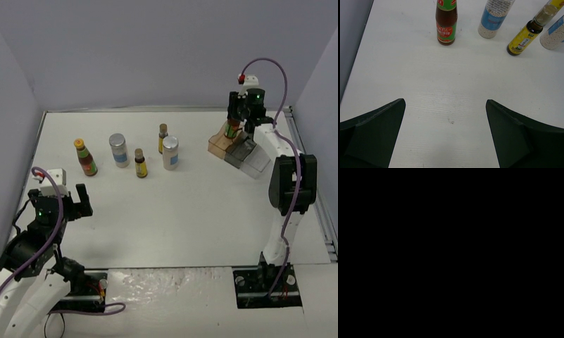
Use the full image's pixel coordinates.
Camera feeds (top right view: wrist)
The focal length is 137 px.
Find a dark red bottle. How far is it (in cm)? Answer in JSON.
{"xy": [447, 24], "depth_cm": 30.6}
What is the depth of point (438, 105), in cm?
34.7
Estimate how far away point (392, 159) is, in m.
0.309
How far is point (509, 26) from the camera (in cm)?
41.9
